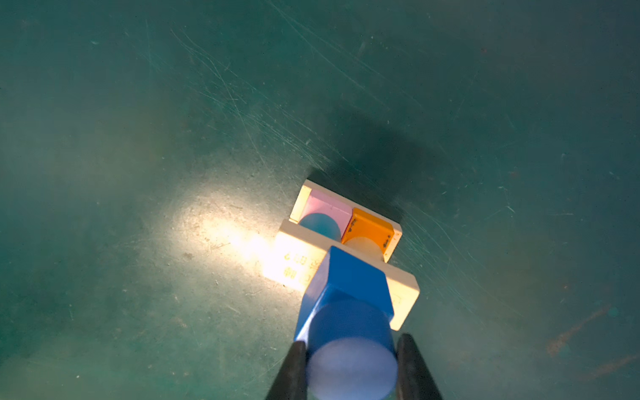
Q1. How far does the camera sit from pixel (174,322)?
A1. Around 25.4 centimetres

Q2. Say which is more distant from the camera: pixel (120,16) or pixel (246,369).
A2. Pixel (246,369)

Q3. Along the viewing direction, how far away is pixel (113,248)?
A3. Around 23.8 centimetres

Q4. How much farther off is pixel (224,313) than pixel (204,87)?
A4. Around 5.4 centimetres

Q5. From this vantage point, how far off is pixel (106,22)?
A5. Around 18.7 centimetres

Q6. How far are pixel (174,322) and pixel (120,16) from each other?
A6. Around 21.5 centimetres

